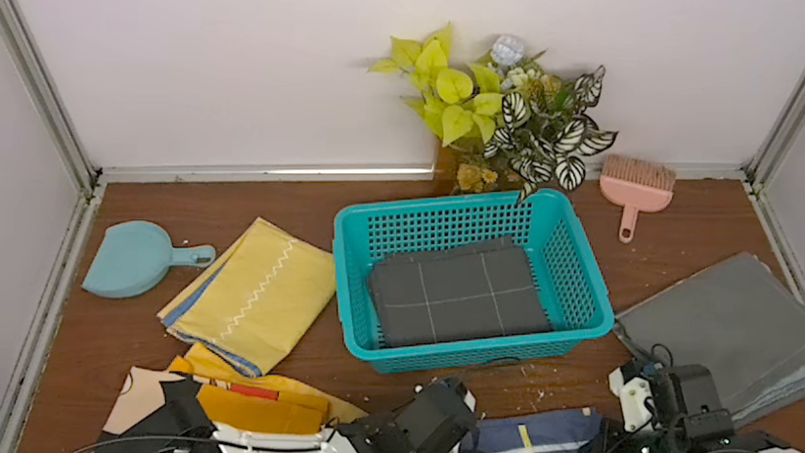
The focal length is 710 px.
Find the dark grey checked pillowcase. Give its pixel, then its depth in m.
(483, 288), 1.067 m
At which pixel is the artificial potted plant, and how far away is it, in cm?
(487, 144), 93.2 cm
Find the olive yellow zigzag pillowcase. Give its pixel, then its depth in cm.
(247, 305), 105.0 cm
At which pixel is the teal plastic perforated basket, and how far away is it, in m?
(507, 275), 1.075 m
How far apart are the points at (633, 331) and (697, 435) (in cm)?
31.5
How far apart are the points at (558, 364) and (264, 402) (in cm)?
40.9
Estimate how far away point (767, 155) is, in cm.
120.9
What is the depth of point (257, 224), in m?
1.15
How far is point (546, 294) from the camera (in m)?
1.07
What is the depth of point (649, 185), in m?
1.21
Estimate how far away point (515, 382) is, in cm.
98.2
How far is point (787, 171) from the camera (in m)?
1.21
